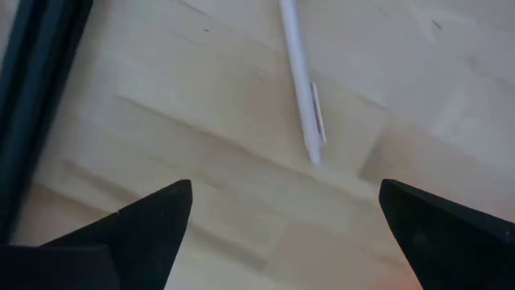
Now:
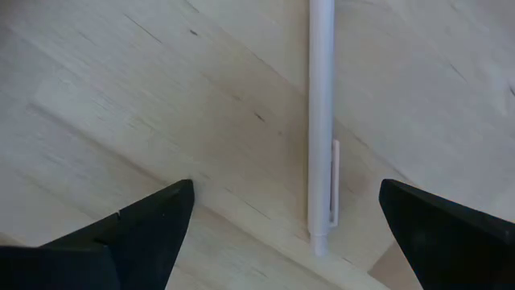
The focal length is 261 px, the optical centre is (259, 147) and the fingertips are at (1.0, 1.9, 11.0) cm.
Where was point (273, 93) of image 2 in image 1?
[265, 60]
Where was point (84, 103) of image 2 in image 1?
[148, 89]
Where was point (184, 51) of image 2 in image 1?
[203, 43]
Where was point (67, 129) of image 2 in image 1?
[141, 107]
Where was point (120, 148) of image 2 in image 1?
[173, 115]
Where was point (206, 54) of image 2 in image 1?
[217, 42]
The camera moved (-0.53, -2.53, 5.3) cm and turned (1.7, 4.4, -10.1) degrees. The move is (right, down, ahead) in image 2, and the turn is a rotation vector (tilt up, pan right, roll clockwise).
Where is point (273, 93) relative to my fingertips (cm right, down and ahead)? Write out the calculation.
Same point in image 1: (265, 60)
Lens distortion: small
Without the rotation = (265, 60) rotated by (-1.7, -4.4, 10.1) degrees = (259, 69)
Disparity in y = 69 - 93 = -24 px
Pixels from centre = 69 - 147 = -78 px
Depth = (focal length * move down - pixels from centre * move ahead) / disparity = (261 * (-2.53) - (-78) * 5.3) / (-24) = (-660.33 - (-413.4)) / (-24) = -246.93 / (-24) = 10.3 cm
Right of the camera = (x - centre x) * depth / focal length = (273 - 259) * 10.3 / 261 = 0.6 cm
Down from the camera = (y - centre y) * depth / focal length = (93 - 147) * 10.3 / 261 = -2.1 cm
Offset = (right, down, depth) - fingertips = (0.6, -2.1, 10.3) - (1.0, 1.9, 11.0) = (-0.4, -4.0, -0.7) cm
Between the fingers? no
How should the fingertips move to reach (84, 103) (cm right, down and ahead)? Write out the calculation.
Same point in image 1: (148, 89)
Lens distortion: small
Without the rotation = (148, 89) rotated by (-1.7, -4.4, 10.1) degrees = (136, 74)
Disparity in x = 136 - 84 = 52 px
Pixels from centre = 136 - 259 = -123 px
Depth = (focal length * move right - pixels from centre * move ahead) / disparity = (261 * (-0.53) - (-123) * 5.3) / 52 = (-138.33 - (-651.9)) / 52 = 513.57 / 52 = 9.9 cm
Right of the camera = (x - centre x) * depth / focal length = (84 - 259) * 9.9 / 261 = -6.6 cm
Down from the camera = (y - centre y) * depth / focal length = (103 - 147) * 9.9 / 261 = -1.7 cm
Offset = (right, down, depth) - fingertips = (-6.6, -1.7, 9.9) - (1.0, 1.9, 11.0) = (-7.6, -3.6, -1.1) cm
Between the fingers? no
